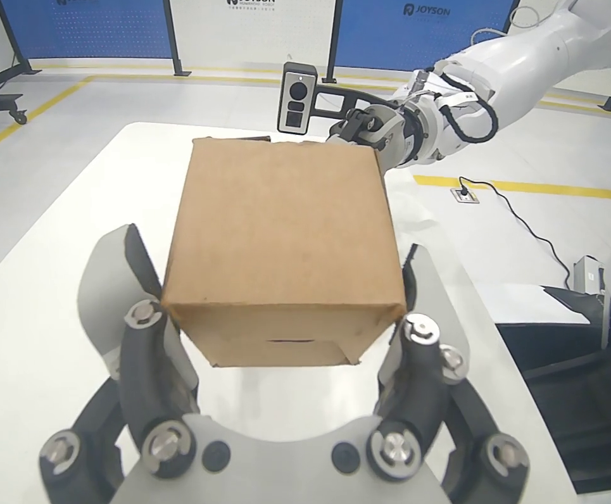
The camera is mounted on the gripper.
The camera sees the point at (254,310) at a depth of 0.10 metres.
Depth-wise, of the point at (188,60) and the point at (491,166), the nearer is the point at (491,166).
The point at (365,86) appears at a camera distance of 2.84 metres.
